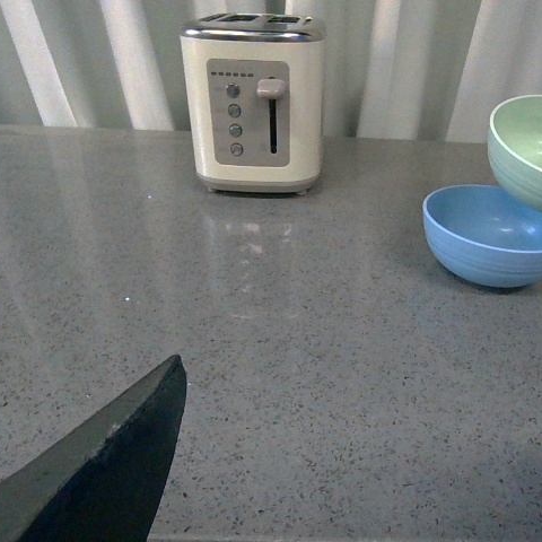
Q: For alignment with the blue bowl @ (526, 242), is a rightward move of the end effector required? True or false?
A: true
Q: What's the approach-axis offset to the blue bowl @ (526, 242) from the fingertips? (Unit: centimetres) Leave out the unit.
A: 31.5
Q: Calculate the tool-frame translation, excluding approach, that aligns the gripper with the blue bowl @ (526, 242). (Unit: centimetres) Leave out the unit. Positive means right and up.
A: 18.5, -11.8
